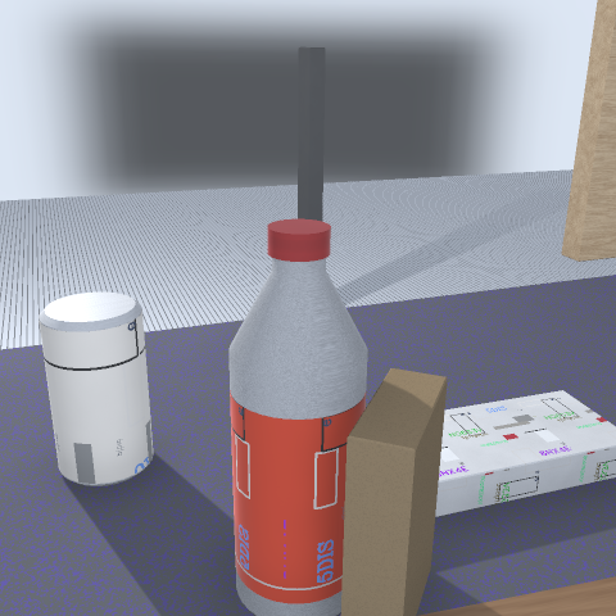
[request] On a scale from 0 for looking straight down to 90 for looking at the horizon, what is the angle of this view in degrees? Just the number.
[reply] 70
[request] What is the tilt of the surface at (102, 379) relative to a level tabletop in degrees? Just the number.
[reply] 90
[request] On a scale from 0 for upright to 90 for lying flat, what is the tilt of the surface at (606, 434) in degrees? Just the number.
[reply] 90
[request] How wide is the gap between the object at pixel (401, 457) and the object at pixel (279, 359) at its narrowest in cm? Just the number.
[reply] 0.5
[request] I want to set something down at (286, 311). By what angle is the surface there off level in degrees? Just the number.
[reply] 62
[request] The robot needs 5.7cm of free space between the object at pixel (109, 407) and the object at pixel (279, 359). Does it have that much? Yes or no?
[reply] yes
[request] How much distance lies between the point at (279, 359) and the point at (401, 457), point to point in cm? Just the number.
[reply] 7.0
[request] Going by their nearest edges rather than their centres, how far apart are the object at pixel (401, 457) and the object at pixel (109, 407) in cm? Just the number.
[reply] 18.1
